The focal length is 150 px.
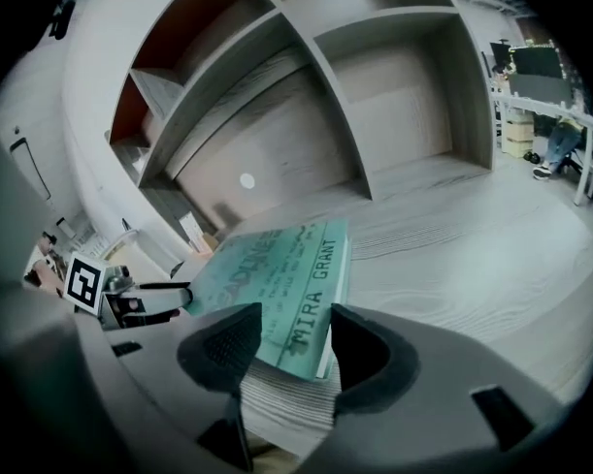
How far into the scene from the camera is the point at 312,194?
37.9 cm

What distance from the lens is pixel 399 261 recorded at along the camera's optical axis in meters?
0.140

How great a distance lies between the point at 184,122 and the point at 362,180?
0.445 m

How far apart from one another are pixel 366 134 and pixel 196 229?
20.93 inches

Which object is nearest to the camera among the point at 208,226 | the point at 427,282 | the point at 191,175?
the point at 427,282

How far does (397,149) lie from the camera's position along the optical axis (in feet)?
0.860

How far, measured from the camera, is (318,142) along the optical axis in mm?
296

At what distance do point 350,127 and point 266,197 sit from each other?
1.022 ft

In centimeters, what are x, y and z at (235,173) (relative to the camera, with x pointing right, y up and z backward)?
(-18.0, 18.5, -39.1)

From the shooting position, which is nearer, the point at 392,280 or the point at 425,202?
the point at 392,280

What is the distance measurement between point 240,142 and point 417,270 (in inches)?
17.14

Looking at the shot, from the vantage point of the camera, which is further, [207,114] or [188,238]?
[188,238]

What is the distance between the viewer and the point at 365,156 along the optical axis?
0.188 metres

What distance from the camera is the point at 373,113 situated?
0.743 ft

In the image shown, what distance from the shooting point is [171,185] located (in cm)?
44.1

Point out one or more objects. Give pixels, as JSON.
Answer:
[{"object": "book", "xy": [276, 280]}]

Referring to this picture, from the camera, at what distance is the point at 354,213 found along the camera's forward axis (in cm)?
23.6

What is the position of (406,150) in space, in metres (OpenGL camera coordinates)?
(0.250, 0.195, -0.257)
